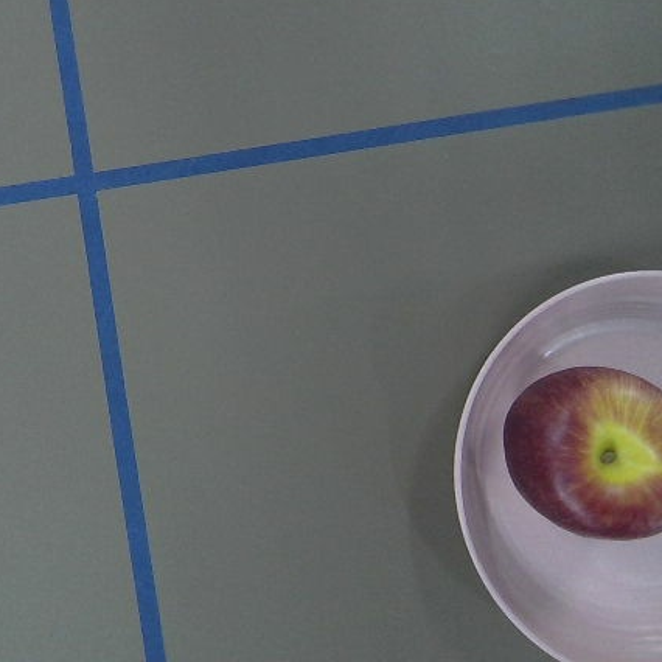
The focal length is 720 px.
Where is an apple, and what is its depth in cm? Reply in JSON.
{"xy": [600, 445], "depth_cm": 30.5}
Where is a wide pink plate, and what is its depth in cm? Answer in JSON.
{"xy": [648, 599], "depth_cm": 36.4}
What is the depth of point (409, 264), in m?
0.381
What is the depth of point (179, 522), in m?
0.371
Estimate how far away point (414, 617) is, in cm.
36.8
